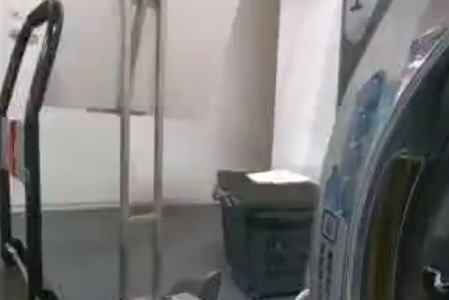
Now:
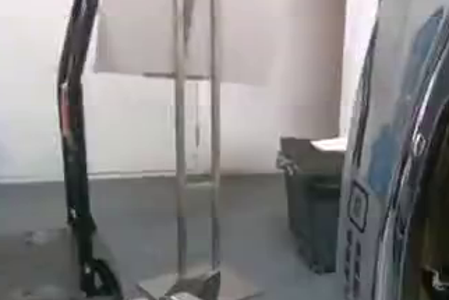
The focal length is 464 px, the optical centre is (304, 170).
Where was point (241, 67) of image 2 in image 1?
[181, 104]
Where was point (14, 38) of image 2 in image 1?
out of view
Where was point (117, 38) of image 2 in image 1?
[65, 75]
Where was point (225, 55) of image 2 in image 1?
[168, 93]
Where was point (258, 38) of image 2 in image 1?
[200, 78]
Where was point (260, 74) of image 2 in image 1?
[200, 111]
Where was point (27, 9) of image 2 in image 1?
out of view
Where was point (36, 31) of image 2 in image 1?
out of view
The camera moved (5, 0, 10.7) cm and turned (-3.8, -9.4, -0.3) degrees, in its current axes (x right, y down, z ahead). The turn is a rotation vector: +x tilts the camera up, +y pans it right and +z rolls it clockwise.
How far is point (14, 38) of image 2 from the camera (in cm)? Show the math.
Match in image 1: out of view, so can't triangulate
Depth by eye ≈ 260.0 cm
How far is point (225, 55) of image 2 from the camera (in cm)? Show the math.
Match in image 1: (168, 93)
Lens distortion: small
Without the rotation = (168, 93) rotated by (3.8, 9.4, 0.3) degrees = (247, 64)
Parallax in x = 247 − 225 = 22 px
Pixels from centre = 247 − 304 = -57 px
Depth = (focal length × move right − pixels from centre × move ahead) / parallax = (464 × 5 − (-57) × 10.7) / 22 = (2320 − (-609.9)) / 22 = 2929.9 / 22 = 133.2 cm
